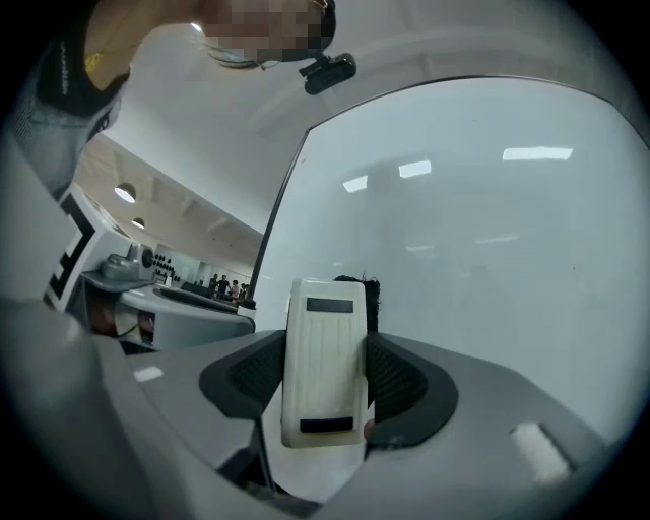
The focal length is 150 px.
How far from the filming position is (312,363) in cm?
8.4

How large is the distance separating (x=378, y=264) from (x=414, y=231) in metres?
0.05

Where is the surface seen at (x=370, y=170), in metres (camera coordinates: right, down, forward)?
(0.068, -0.136, 0.214)

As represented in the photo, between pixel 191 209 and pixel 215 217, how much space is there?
1.836 feet

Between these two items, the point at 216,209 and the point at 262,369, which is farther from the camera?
the point at 216,209

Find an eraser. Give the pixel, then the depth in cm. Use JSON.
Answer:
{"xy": [323, 371], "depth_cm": 8.3}

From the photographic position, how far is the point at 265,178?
88.13 inches

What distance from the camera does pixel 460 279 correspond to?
4.35 inches

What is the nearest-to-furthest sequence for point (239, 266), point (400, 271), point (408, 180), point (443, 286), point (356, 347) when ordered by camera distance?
point (356, 347) < point (443, 286) < point (400, 271) < point (408, 180) < point (239, 266)

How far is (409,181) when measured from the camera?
0.559 ft

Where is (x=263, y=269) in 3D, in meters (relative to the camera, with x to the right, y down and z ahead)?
(-0.118, 0.022, 0.275)

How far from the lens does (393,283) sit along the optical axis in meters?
0.14

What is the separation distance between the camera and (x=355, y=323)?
94 mm

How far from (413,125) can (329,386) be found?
365 millimetres

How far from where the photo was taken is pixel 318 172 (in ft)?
0.95

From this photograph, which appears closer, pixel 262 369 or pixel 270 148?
pixel 262 369

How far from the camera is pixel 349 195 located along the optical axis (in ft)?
0.72

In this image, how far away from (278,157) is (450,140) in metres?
2.76
